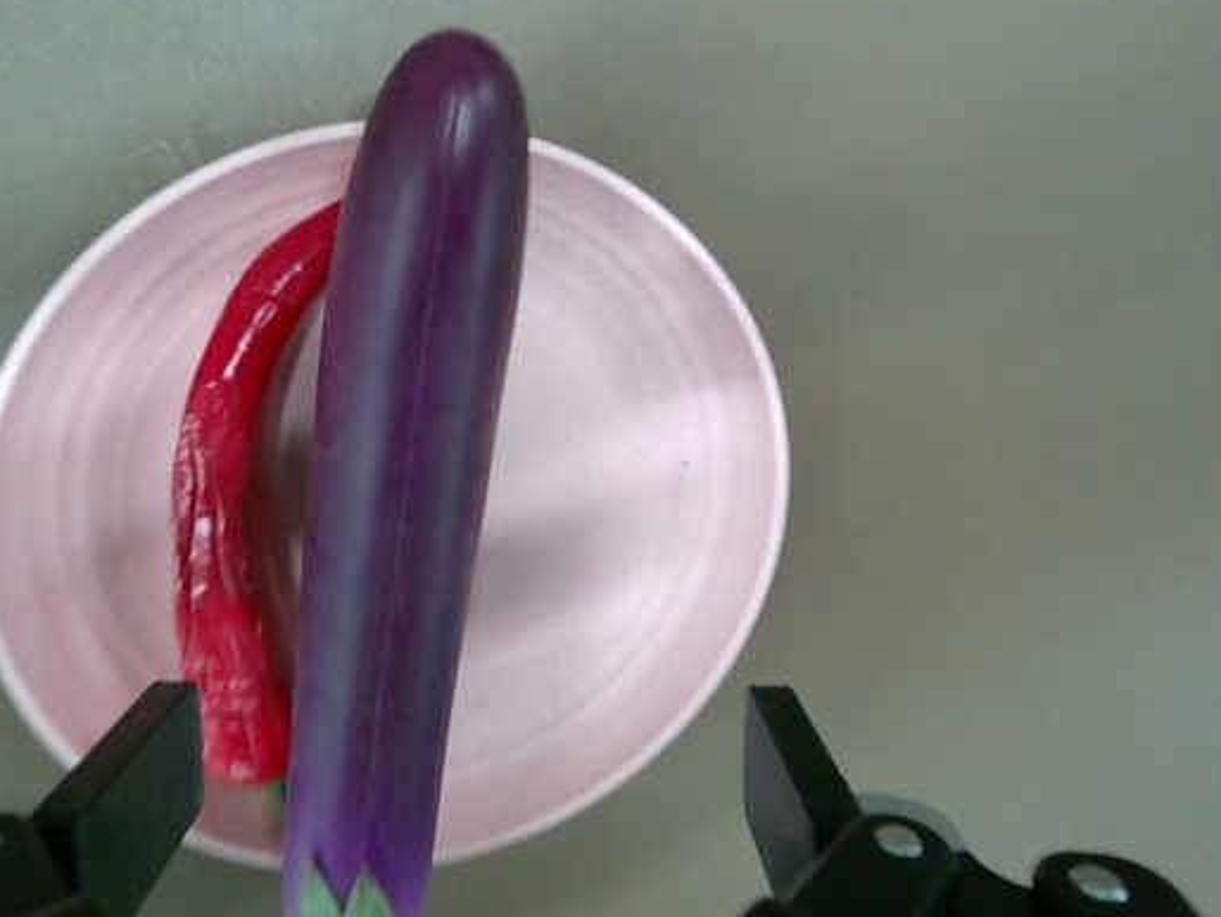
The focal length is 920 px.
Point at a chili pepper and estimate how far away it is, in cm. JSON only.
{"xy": [233, 538], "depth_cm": 21.7}
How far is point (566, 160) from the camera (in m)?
0.214
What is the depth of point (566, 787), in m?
0.262
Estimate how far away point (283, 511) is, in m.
0.237
